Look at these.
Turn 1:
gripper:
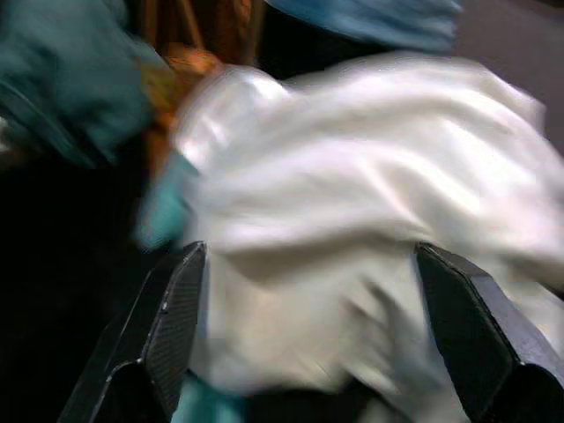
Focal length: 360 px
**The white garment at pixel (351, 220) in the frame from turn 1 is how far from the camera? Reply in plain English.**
The camera is separated from the white garment at pixel (351, 220) in the frame from turn 1 by 0.110 m.

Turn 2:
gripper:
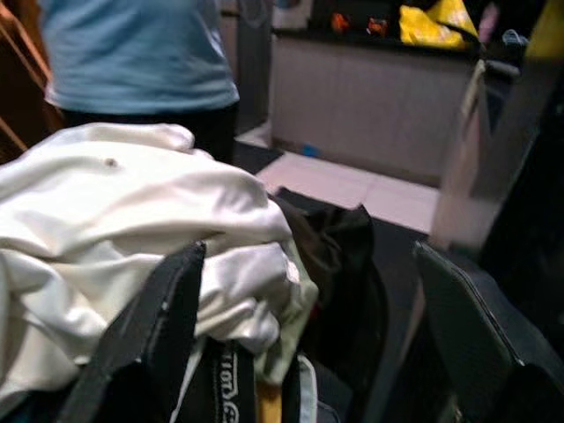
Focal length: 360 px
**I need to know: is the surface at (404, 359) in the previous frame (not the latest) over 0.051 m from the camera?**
yes

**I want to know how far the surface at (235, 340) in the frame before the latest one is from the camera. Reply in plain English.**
The surface at (235, 340) in the frame before the latest one has a depth from the camera of 0.116 m.

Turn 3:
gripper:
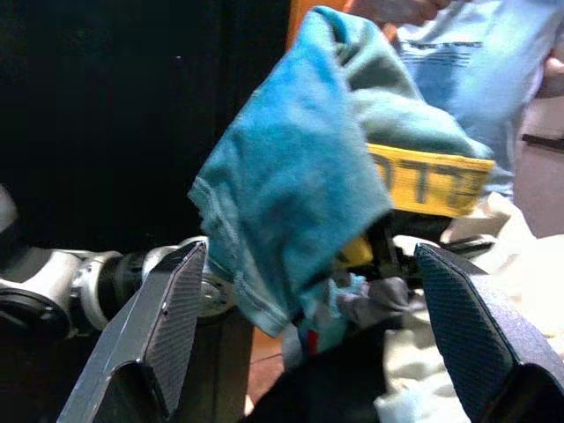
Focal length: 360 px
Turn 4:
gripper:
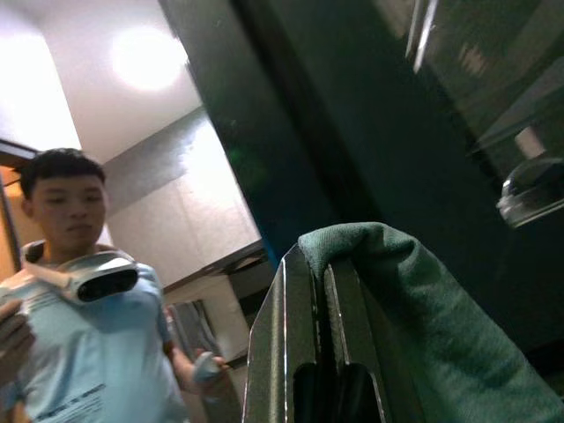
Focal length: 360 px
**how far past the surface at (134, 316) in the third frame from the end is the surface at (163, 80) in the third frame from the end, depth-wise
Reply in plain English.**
With the surface at (134, 316) in the third frame from the end set to zero depth, the surface at (163, 80) in the third frame from the end sits at 0.631 m.

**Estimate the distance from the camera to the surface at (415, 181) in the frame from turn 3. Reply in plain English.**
Looking through the camera, the surface at (415, 181) in the frame from turn 3 is about 0.193 m away.

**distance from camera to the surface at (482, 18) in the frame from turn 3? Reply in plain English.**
Seen from the camera, the surface at (482, 18) in the frame from turn 3 lies at a depth of 0.688 m.

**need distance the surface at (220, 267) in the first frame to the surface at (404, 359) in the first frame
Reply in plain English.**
In the real scene, the surface at (220, 267) in the first frame and the surface at (404, 359) in the first frame are separated by 0.069 m, point to point.

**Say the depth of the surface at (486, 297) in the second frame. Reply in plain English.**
The z-distance from the camera to the surface at (486, 297) in the second frame is 0.079 m.

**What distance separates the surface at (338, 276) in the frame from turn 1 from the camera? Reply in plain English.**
The surface at (338, 276) in the frame from turn 1 has a depth from the camera of 0.119 m.

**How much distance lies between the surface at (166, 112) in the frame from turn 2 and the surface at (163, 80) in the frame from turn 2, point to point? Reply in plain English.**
Between the surface at (166, 112) in the frame from turn 2 and the surface at (163, 80) in the frame from turn 2, the distance is 0.064 m.

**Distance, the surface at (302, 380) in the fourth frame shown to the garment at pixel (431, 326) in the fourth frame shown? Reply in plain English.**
A string stretched from the surface at (302, 380) in the fourth frame shown to the garment at pixel (431, 326) in the fourth frame shown would measure 0.052 m.

